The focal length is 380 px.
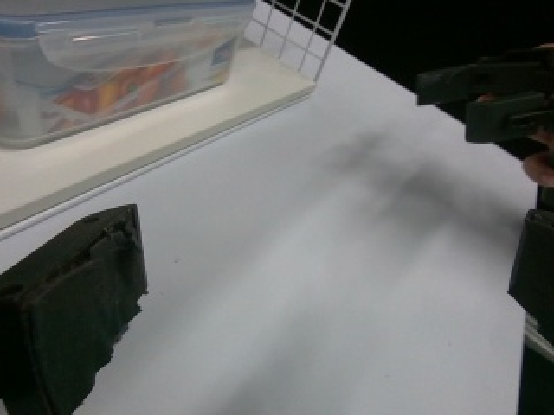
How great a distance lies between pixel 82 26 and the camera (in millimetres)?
169

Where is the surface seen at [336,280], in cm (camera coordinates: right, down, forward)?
(3.5, 4.3, 22.0)

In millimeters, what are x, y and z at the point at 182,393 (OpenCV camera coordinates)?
(-38, 74, 151)

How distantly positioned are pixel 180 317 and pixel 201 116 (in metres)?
0.153

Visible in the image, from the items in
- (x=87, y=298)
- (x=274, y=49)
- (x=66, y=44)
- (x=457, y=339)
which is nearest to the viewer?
(x=87, y=298)

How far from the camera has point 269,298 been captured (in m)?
0.196

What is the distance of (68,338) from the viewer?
6.3 cm

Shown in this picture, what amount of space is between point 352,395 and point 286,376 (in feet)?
0.108

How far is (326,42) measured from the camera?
50.8 cm

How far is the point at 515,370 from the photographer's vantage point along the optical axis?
0.708 feet

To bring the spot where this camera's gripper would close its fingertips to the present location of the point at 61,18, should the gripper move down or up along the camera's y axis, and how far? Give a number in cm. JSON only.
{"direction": "up", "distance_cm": 8.7}

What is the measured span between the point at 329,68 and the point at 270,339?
38.4 cm

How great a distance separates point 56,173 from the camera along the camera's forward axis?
0.194 m

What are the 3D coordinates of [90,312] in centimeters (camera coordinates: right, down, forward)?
(-3.3, 1.9, 6.8)

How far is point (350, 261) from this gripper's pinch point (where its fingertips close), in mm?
131

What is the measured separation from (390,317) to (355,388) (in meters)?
0.053

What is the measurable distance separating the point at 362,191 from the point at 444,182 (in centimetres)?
11.0

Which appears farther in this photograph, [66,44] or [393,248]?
[393,248]

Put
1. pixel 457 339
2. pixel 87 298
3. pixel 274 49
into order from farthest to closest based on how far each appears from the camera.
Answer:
pixel 274 49
pixel 457 339
pixel 87 298

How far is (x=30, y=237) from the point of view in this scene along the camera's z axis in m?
0.177

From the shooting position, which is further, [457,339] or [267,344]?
[457,339]

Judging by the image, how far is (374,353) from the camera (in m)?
0.193

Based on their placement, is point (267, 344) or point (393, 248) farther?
point (393, 248)

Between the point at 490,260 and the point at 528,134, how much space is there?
0.121m

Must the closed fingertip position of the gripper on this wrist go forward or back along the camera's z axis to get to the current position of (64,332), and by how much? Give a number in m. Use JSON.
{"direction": "back", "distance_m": 0.050}

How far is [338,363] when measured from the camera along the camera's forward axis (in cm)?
18.2

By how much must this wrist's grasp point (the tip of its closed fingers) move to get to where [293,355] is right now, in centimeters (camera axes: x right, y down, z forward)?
(-0.7, 6.4, 6.6)
